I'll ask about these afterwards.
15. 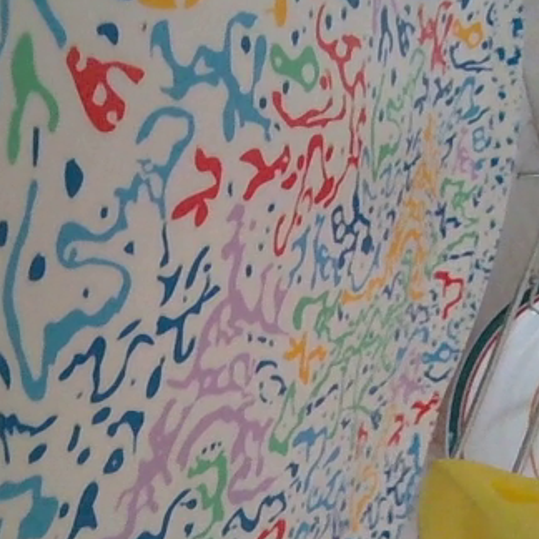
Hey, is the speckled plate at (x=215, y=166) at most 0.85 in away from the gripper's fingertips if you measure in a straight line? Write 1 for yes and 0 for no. 0
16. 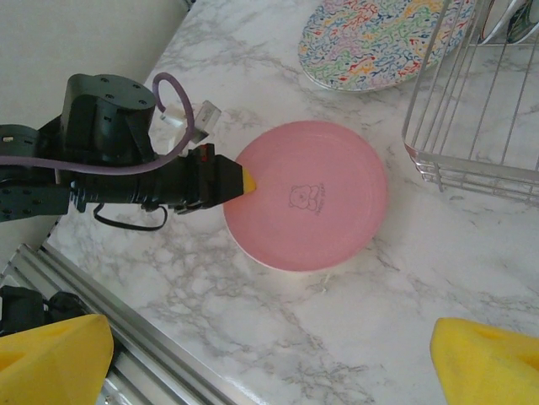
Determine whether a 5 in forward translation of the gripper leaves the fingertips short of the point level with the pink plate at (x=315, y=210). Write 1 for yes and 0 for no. 1
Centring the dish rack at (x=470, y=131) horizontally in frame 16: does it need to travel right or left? left
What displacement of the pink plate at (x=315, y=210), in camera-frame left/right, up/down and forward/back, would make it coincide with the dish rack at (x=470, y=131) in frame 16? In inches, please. right: 7.4, up: 3.8, back: 0.3
